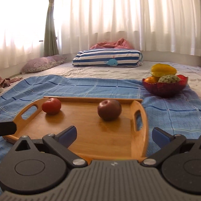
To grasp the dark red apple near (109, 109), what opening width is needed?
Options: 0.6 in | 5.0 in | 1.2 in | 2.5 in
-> 2.5 in
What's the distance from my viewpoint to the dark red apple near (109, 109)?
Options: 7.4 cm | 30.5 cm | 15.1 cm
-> 30.5 cm
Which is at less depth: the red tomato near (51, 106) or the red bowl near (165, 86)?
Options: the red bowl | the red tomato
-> the red tomato
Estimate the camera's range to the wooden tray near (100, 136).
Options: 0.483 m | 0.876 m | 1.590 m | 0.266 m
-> 0.266 m
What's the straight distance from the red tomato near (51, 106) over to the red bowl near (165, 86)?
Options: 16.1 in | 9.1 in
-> 16.1 in
